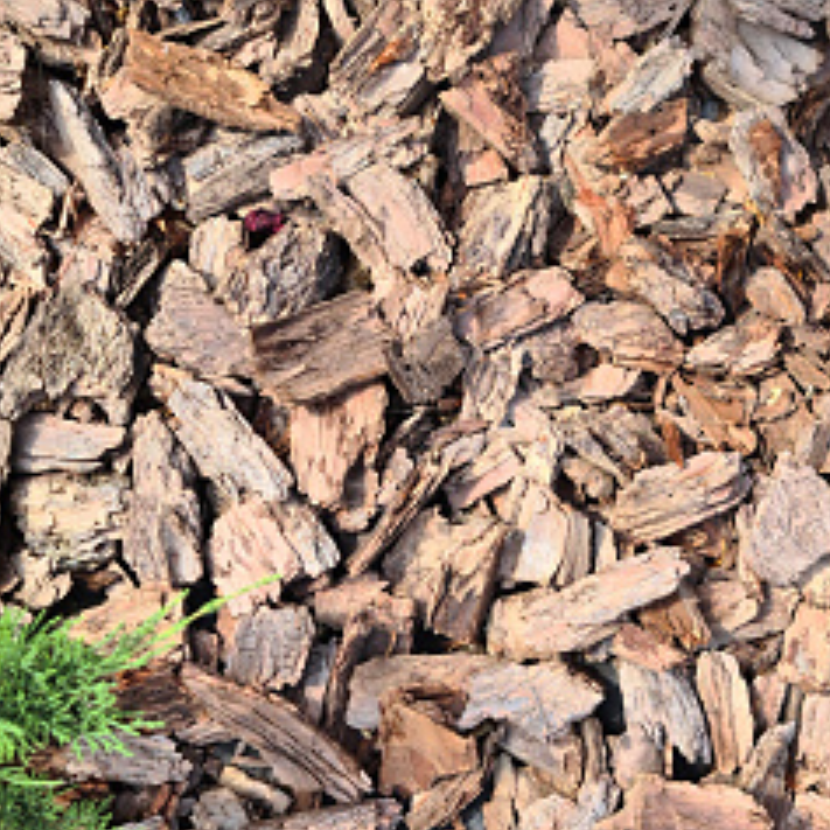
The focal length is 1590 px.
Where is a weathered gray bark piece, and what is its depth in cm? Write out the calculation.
Pixel: (583, 607)
Edges: (488, 646), (688, 565)
Apparent size = √((688 - 488)² + (646 - 565)²) = 216 px
Actual size ≈ 6.9 cm
Distance = focal length × actual size / apparent size = 1590 × 6.9 / 216 = 50.8 cm
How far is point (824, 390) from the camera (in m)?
0.526
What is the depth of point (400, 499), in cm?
50.8
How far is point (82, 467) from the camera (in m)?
0.498
